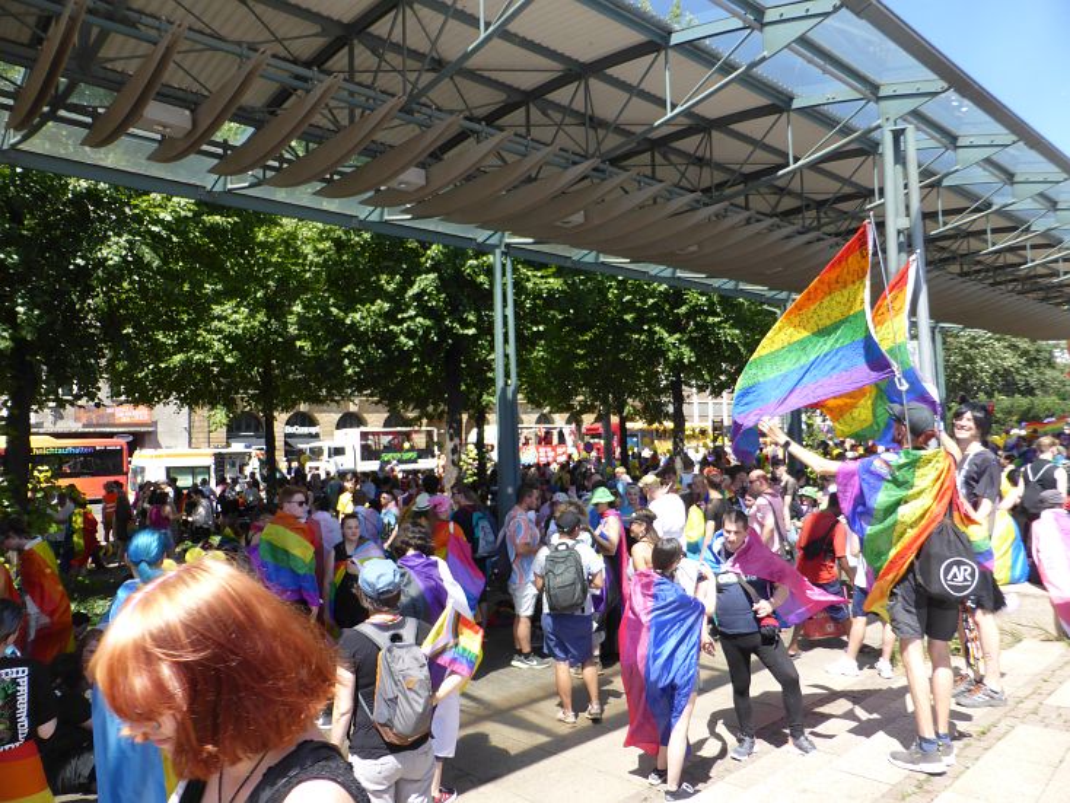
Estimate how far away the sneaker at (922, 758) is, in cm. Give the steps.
Edge pixels: (889, 754), (948, 767)
True size across the view ≈ 30.6 cm
Size in the image = sqrt((948 - 889)^2 + (767 - 754)^2) = 60 px
Focal length ≈ 740 px
Distance from the camera = focal length * true size / size in the image = 740 * 30.6 / 60 = 377.4 cm
